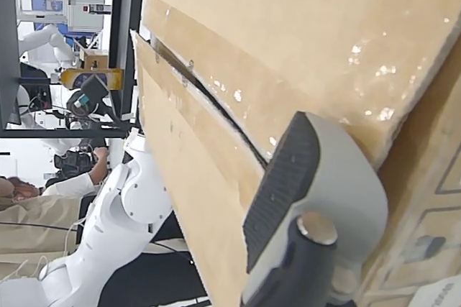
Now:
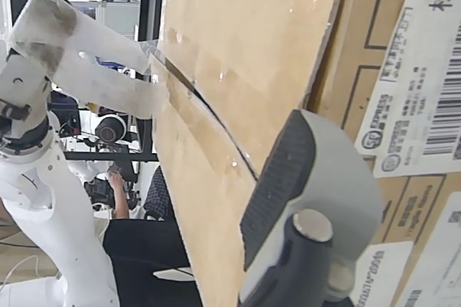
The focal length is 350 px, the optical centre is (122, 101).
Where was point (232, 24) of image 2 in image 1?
[278, 6]
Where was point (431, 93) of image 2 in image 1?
out of view
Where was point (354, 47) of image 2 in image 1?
out of view
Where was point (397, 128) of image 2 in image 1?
out of view
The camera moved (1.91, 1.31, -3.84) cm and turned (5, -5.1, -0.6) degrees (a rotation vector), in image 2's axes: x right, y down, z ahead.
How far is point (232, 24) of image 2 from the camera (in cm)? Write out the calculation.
In image 1: (278, 6)
Lens distortion: too large to triangulate
Depth by eye ~ 16.9 cm
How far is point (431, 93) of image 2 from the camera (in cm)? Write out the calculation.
In image 1: out of view, so can't triangulate
Depth by eye ~ 11.0 cm
